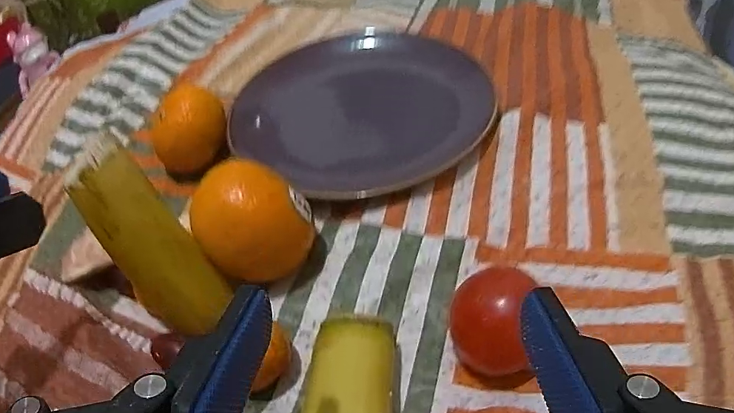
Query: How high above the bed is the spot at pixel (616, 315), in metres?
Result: 0.000 m
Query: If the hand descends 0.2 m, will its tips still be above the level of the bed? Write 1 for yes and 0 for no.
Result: 0
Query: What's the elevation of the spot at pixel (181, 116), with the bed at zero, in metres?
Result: 0.038 m
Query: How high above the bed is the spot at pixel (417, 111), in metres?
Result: 0.000 m
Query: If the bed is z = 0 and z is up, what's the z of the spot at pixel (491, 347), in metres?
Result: 0.020 m
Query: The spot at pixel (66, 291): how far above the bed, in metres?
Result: 0.017 m
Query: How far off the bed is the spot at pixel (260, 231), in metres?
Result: 0.041 m
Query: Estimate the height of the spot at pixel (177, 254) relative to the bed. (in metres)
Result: 0.050 m
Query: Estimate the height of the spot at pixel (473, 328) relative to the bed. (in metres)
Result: 0.022 m
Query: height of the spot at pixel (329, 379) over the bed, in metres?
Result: 0.028 m
